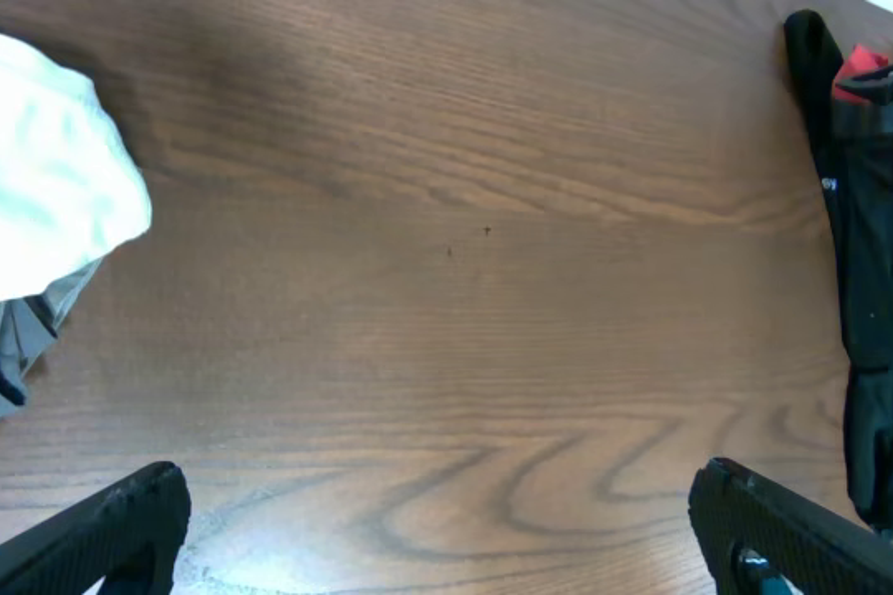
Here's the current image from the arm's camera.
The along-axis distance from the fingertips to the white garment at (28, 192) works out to 5.4 inches.
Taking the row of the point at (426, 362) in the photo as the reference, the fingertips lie below it.
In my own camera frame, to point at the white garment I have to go up.
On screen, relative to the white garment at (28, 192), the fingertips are lower.
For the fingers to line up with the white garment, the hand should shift 6.4 inches left.
